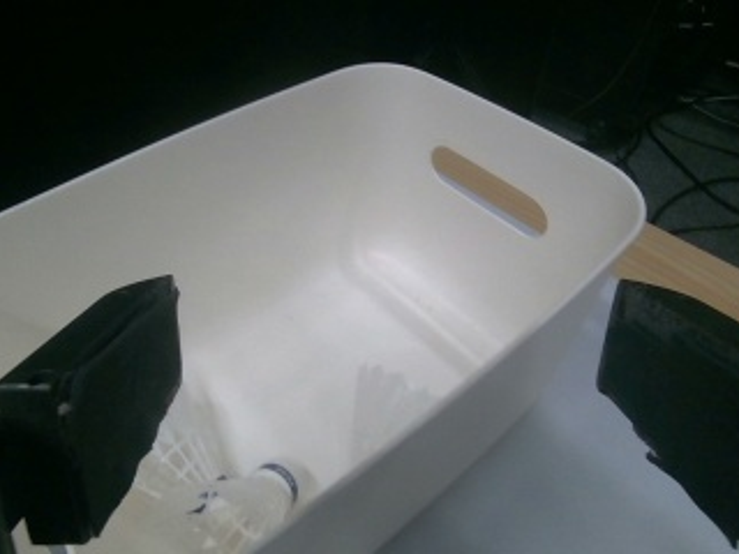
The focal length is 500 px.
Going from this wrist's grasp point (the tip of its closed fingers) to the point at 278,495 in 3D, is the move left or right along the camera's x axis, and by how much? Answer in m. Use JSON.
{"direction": "left", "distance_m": 0.047}

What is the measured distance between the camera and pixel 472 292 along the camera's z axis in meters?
0.33

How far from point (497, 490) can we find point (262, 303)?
18.8 cm

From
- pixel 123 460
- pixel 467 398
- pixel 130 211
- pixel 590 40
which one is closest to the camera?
pixel 123 460

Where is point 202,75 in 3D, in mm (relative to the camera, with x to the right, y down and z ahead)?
(-387, -468, 1135)

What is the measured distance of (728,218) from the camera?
131.2 cm

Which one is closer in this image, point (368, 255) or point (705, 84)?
point (368, 255)

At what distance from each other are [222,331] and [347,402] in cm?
9.8

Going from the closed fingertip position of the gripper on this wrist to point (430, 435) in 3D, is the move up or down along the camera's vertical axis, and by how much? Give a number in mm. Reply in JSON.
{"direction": "down", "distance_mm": 44}

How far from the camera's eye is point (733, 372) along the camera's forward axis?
6.7 centimetres

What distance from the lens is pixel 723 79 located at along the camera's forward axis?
172.5 cm

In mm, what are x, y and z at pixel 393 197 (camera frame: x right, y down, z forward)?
(16, -54, 341)

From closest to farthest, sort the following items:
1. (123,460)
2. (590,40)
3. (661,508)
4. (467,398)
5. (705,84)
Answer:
(123,460), (467,398), (661,508), (590,40), (705,84)

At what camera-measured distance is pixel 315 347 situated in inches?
13.12

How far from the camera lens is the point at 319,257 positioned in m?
0.36

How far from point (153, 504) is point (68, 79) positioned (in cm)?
100.2

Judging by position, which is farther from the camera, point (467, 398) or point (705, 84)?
point (705, 84)

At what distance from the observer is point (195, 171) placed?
0.848ft

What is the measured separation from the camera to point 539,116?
1526mm

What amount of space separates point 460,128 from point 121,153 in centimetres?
107.8

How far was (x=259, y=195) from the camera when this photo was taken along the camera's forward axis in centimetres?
29.6

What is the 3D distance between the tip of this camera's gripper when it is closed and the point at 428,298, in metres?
0.24

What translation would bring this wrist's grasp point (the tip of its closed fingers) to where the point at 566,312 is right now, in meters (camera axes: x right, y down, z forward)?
(0.069, 0.007, 0.073)

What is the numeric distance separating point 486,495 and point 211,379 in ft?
0.58

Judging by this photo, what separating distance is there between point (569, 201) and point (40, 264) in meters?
0.25

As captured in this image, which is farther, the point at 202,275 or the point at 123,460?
the point at 202,275

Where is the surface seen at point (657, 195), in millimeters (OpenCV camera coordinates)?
(764, -219, 1379)
